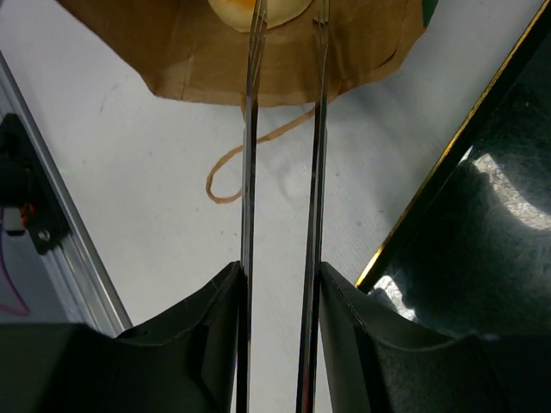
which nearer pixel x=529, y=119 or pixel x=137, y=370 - Pixel x=137, y=370
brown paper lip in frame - True
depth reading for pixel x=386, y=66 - 7 in
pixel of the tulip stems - Tulip stems not visible
